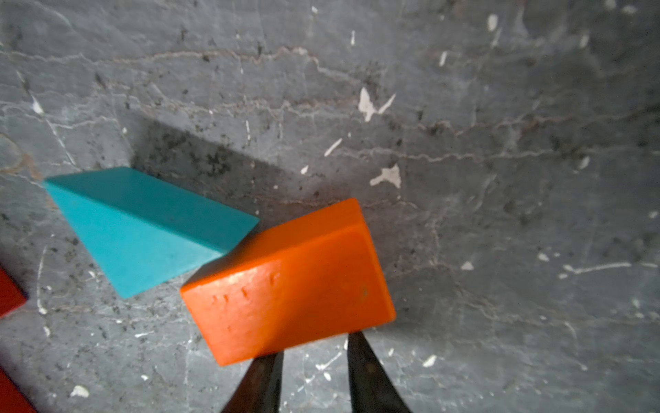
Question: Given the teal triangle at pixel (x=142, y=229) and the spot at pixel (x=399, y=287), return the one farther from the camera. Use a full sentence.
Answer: As for the teal triangle at pixel (x=142, y=229) and the spot at pixel (x=399, y=287), the farther away is the spot at pixel (x=399, y=287).

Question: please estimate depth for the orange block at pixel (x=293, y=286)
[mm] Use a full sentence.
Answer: The range from the camera to the orange block at pixel (x=293, y=286) is 65 mm.

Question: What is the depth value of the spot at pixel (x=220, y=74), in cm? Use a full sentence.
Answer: The z-distance from the camera to the spot at pixel (x=220, y=74) is 8.1 cm.

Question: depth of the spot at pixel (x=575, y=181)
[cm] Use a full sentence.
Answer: Relative to the camera, the spot at pixel (x=575, y=181) sits at a depth of 7.9 cm.

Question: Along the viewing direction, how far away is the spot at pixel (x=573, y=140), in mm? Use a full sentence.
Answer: In this image, the depth of the spot at pixel (x=573, y=140) is roughly 76 mm.

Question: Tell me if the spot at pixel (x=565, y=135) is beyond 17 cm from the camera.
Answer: nope

